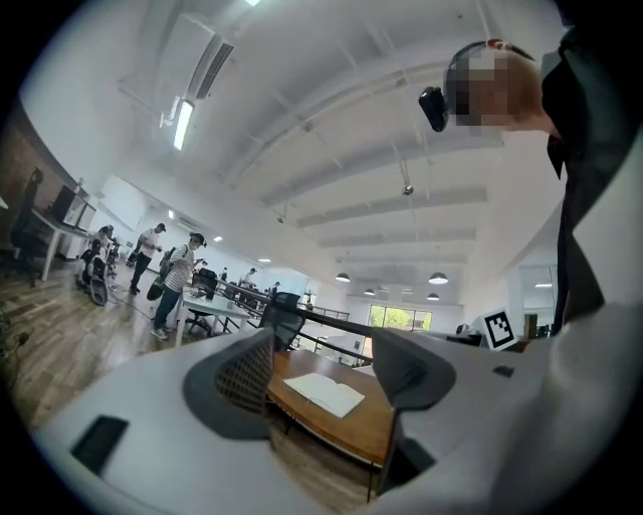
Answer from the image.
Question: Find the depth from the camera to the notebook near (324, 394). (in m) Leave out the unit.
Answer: 0.48

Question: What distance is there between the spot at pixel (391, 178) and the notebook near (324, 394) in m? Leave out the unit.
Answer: 3.36

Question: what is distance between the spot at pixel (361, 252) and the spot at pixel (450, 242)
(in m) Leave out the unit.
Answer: 3.03

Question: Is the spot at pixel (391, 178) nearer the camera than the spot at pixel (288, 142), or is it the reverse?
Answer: spot at pixel (288, 142)

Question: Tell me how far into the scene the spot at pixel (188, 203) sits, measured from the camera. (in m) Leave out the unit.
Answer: 2.78

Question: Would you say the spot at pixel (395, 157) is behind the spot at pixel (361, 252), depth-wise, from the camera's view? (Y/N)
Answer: N

